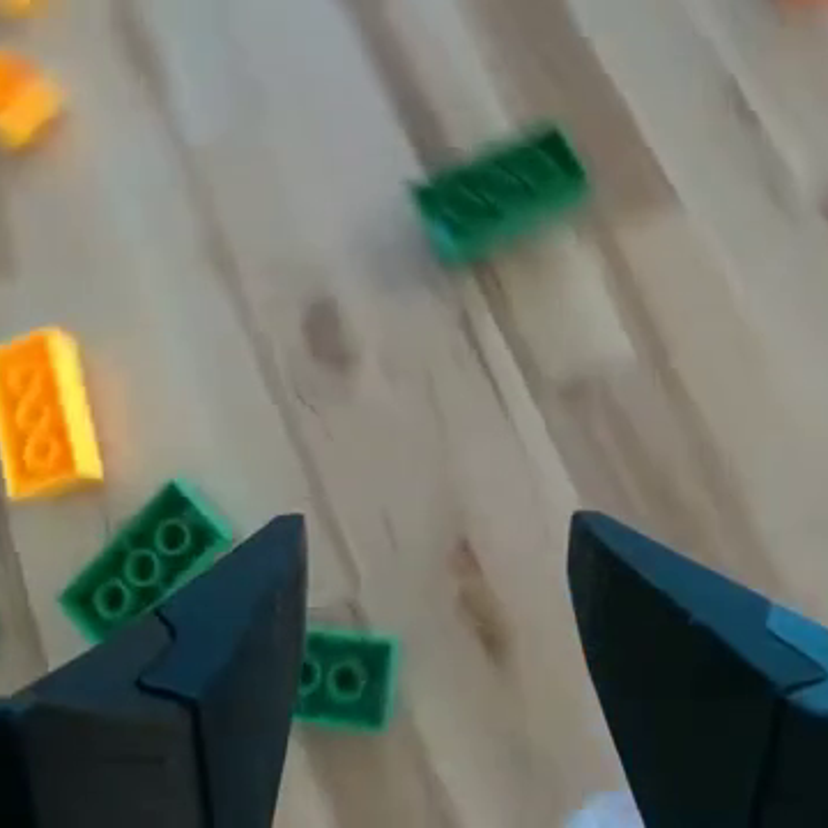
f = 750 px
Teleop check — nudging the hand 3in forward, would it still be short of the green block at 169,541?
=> Yep
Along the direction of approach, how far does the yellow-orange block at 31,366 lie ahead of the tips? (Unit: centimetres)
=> Around 19.5cm to go.
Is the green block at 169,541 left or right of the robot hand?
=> Confirmed: left.
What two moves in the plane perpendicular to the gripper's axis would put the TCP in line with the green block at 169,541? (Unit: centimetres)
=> It's 8.9cm to the left and 8.8cm down in the gripper's frame.
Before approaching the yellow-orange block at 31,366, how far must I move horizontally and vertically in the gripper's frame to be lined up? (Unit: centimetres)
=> Shift 15.2cm to the left and 3.2cm down.
